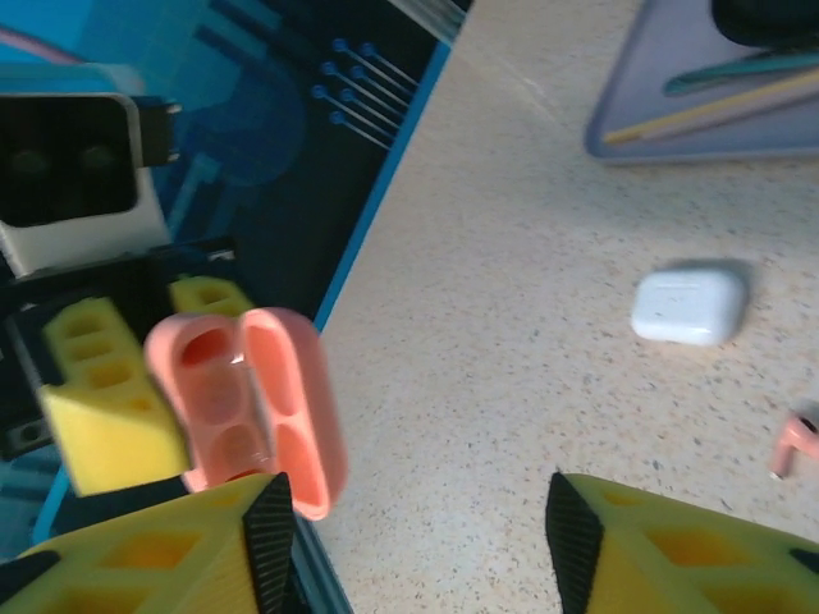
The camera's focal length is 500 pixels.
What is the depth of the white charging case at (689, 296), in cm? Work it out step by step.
True size ~ 4.3 cm
Edges: (689, 269), (689, 343)
Apparent size = 343 - 269 = 74 px
Depth = focal length * true size / apparent size = 500 * 4.3 / 74 = 29.1 cm
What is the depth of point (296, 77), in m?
0.704
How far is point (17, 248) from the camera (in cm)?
16.8
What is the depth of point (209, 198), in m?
0.692
